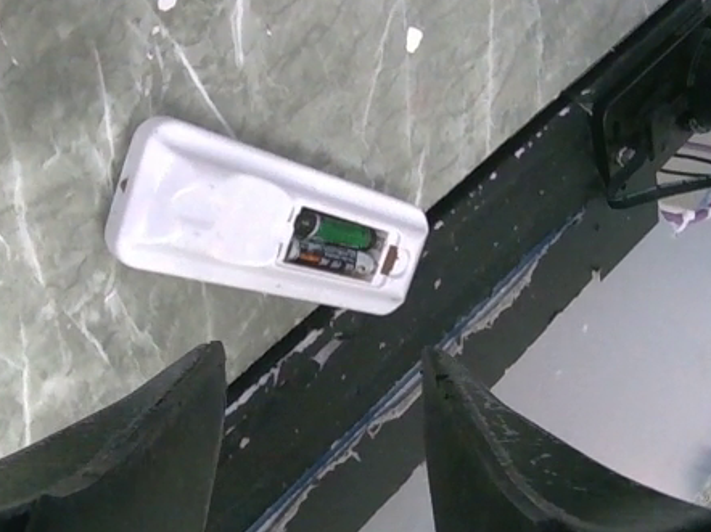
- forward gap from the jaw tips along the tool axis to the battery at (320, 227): 0.097 metres
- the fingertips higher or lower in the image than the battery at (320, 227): lower
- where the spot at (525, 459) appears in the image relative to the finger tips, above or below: below
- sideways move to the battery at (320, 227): left by 0.006 metres
